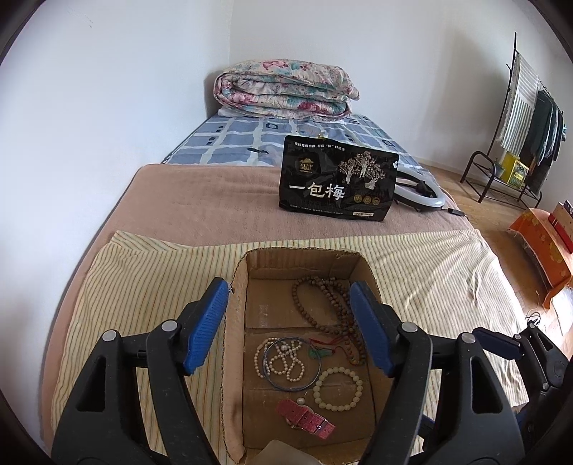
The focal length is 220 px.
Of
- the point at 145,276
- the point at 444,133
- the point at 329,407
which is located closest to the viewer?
the point at 329,407

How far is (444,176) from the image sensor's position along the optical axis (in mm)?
1614

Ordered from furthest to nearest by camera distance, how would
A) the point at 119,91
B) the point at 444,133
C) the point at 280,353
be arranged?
the point at 444,133 → the point at 119,91 → the point at 280,353

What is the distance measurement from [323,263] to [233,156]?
485 mm

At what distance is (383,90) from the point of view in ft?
4.414

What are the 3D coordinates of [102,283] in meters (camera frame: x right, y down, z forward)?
(-0.307, 0.096, 0.260)

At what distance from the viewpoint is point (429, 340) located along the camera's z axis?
6.4cm

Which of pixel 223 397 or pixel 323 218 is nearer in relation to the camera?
pixel 223 397

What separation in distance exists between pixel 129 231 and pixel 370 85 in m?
1.715

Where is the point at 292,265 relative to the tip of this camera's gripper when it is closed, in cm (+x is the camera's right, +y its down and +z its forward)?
(0.7, 2.2, 17.7)

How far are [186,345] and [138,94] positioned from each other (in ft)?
2.084

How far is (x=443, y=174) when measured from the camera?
1652 millimetres

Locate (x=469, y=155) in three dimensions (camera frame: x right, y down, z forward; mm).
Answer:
(1876, -722, 1606)

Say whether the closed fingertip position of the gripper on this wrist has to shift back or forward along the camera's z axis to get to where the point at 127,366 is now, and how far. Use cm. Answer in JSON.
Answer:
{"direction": "back", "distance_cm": 7.5}

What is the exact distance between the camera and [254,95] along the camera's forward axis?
3.157ft

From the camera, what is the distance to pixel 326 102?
40.53 inches

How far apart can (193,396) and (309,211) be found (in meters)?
0.386

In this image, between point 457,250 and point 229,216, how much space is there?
0.518 meters

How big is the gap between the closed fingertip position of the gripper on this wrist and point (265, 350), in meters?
0.161

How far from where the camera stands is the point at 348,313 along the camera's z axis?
0.914 ft

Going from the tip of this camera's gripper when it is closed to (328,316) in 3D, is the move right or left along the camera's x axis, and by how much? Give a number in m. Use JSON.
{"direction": "right", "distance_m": 0.056}

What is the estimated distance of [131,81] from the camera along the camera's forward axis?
36.0 cm

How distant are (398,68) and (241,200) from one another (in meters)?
1.645

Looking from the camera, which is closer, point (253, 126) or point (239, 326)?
point (239, 326)

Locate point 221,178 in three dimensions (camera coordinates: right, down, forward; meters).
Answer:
(-0.163, -0.115, 0.523)

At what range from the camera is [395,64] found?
118.3 centimetres

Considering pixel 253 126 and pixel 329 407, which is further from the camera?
pixel 253 126
